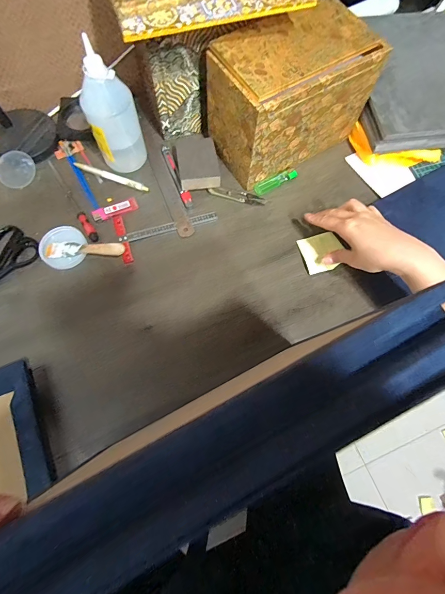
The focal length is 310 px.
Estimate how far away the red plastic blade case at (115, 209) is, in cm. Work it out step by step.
Opposite edges: (92, 217), (137, 203)
Actual size parallel to the image plane ≈ 7.9 cm
Size in pixels = sqrt((137 - 92)^2 + (217 - 203)^2) = 47 px
Depth = focal length * actual size / size in pixels = 310 * 7.9 / 47 = 52.1 cm
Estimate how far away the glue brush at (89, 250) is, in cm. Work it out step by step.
Opposite edges: (45, 250), (125, 248)
Actual size parallel to the image plane ≈ 12.6 cm
Size in pixels = sqrt((125 - 45)^2 + (250 - 248)^2) = 80 px
Depth = focal length * actual size / size in pixels = 310 * 12.6 / 80 = 48.8 cm
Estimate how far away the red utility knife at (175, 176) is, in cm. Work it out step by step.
Opposite edges: (163, 145), (190, 207)
Actual size parallel to the image plane ≈ 12.2 cm
Size in pixels = sqrt((190 - 163)^2 + (207 - 145)^2) = 68 px
Depth = focal length * actual size / size in pixels = 310 * 12.2 / 68 = 55.6 cm
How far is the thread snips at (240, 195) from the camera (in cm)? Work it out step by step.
Opposite edges: (207, 190), (266, 202)
Actual size parallel to the image plane ≈ 10.6 cm
Size in pixels = sqrt((266 - 207)^2 + (202 - 190)^2) = 60 px
Depth = focal length * actual size / size in pixels = 310 * 10.6 / 60 = 54.8 cm
